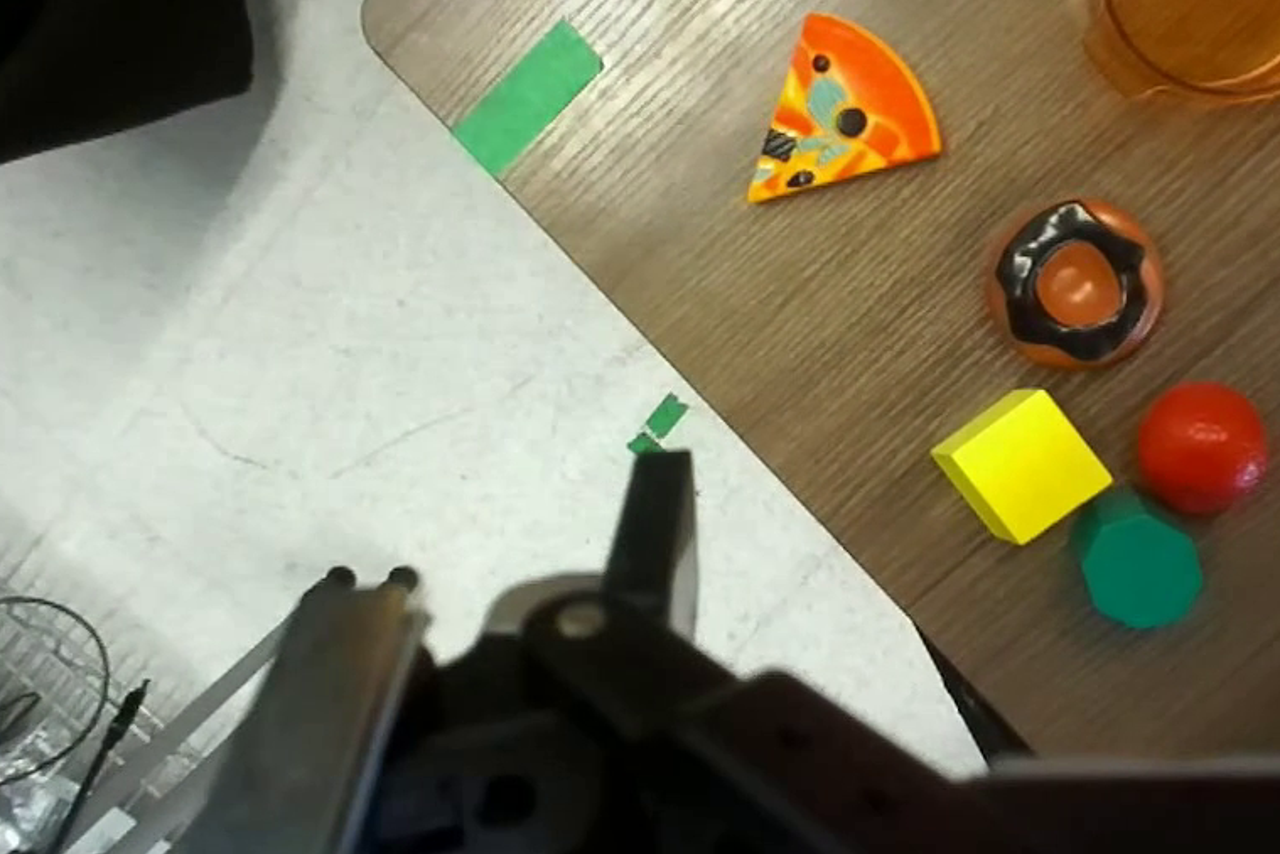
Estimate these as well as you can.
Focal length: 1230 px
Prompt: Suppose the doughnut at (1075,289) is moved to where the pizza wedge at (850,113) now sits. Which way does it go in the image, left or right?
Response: left

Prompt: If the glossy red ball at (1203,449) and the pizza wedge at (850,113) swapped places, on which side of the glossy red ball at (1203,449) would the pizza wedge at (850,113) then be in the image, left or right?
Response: right

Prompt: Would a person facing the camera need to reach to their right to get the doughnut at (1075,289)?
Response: no

